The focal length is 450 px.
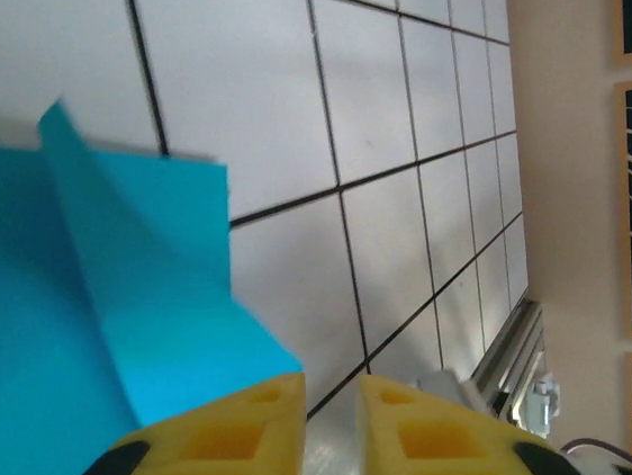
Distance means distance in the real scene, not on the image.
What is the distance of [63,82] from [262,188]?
8.4 centimetres

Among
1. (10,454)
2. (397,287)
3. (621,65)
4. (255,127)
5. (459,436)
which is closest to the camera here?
(459,436)

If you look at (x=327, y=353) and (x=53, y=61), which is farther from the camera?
(x=327, y=353)

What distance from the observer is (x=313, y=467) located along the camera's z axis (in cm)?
21.7

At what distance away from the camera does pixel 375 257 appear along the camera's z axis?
0.266 m

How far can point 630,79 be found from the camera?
0.511m

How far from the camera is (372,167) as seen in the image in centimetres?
26.4

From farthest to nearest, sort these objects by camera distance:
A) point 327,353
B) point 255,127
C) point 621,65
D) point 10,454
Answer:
point 621,65 > point 327,353 > point 255,127 > point 10,454

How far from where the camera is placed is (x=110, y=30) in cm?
13.8

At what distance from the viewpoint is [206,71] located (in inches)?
6.60

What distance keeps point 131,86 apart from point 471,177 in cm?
33.3

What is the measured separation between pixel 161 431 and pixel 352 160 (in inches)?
7.81

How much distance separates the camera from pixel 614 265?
1.866ft

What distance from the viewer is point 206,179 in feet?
0.546

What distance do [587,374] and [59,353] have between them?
2.287ft

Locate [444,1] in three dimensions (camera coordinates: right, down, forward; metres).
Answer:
(0.105, -0.193, 0.358)

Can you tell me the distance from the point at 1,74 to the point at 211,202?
7.4 centimetres

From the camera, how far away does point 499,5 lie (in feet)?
1.602

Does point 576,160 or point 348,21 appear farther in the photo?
point 576,160

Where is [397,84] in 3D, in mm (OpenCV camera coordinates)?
(54, -101, 291)

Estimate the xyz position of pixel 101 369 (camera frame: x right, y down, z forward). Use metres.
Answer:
(-0.065, 0.040, 0.135)

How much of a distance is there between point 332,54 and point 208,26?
0.082m
